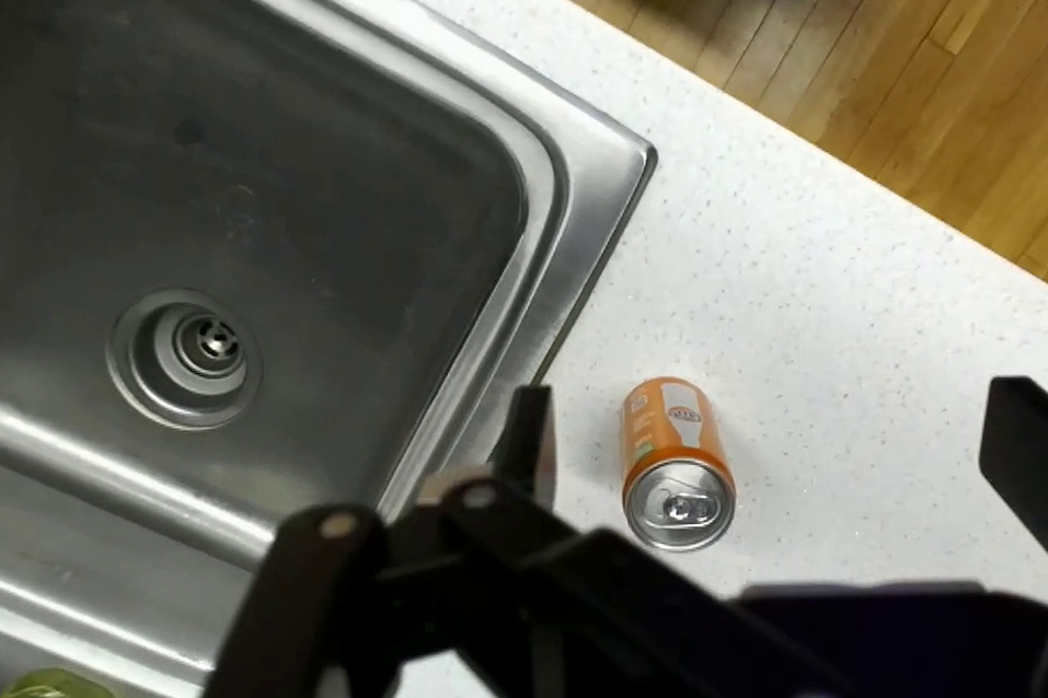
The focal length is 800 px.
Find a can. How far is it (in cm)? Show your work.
Location: (677, 492)
Endpoints: (623, 463), (726, 463)
Size in the image = 726 − 623 = 103 px
True size ≈ 5.3 cm
Distance from the camera = focal length × true size ÷ size in the image = 800 × 5.3 ÷ 103 = 41.2 cm
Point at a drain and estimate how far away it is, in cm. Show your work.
Location: (185, 359)
Endpoints: (124, 313), (243, 407)
Size in the image = √((243 − 124)² + (407 − 313)²) = 152 px
True size ≈ 10.8 cm
Distance from the camera = focal length × true size ÷ size in the image = 800 × 10.8 ÷ 152 = 56.8 cm
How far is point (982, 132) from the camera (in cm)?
130.1
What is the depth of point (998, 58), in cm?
126.6
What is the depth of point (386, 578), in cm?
11.0
